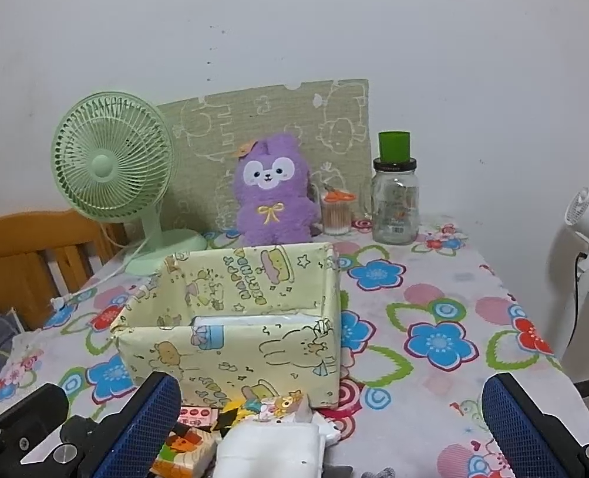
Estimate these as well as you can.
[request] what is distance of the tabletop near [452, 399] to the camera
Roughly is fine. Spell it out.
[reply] Two hundred eighty-one millimetres
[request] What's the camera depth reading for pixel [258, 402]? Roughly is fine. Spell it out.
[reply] Two hundred seventy-nine millimetres
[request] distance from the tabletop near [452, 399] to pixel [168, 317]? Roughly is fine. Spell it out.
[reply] Three hundred five millimetres
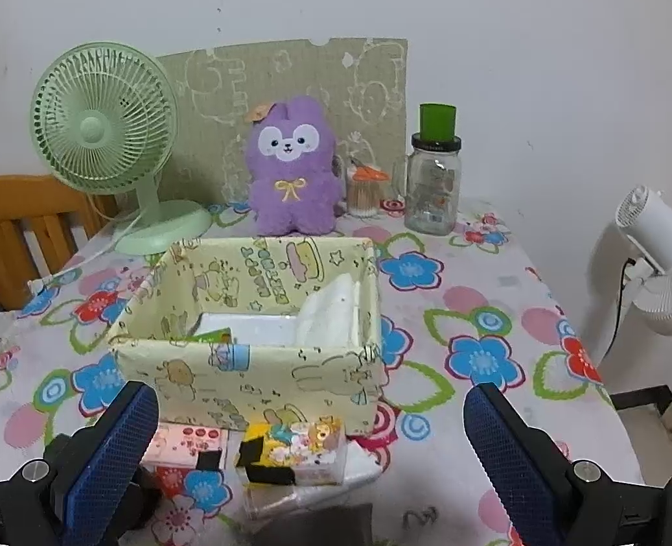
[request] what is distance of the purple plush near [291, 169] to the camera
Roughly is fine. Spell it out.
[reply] Five hundred fifty-three millimetres
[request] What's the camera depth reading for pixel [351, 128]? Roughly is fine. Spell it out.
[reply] Six hundred thirty-seven millimetres
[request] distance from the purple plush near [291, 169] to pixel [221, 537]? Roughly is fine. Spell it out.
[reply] Four hundred sixty-eight millimetres
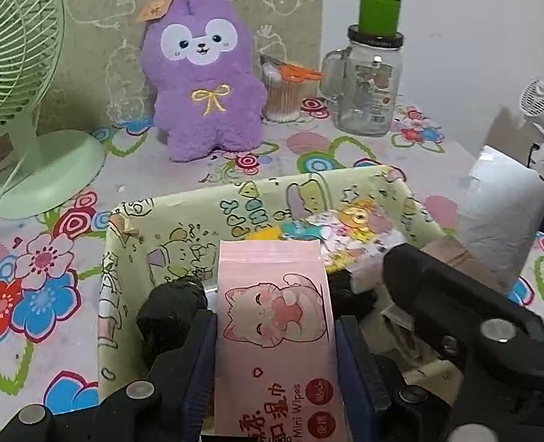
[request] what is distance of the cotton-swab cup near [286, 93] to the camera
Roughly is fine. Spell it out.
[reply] Four hundred seventy-one millimetres
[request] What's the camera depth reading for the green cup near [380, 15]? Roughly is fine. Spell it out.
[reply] Three hundred seventy-six millimetres
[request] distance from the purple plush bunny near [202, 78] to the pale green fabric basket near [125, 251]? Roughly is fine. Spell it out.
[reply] Two hundred fifty-two millimetres
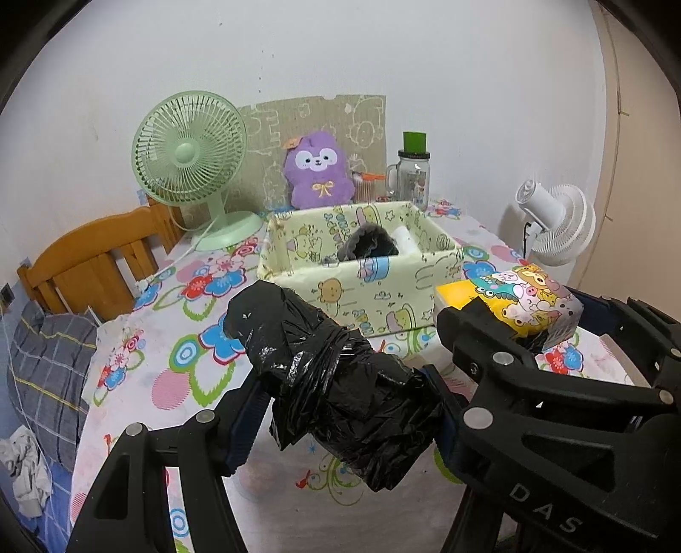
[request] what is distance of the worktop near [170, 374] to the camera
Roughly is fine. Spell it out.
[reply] Two hundred forty-eight millimetres
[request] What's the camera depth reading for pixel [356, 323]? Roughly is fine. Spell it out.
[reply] Two hundred fifty-eight millimetres
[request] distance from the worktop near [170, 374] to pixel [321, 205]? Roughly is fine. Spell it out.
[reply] Four hundred twenty millimetres
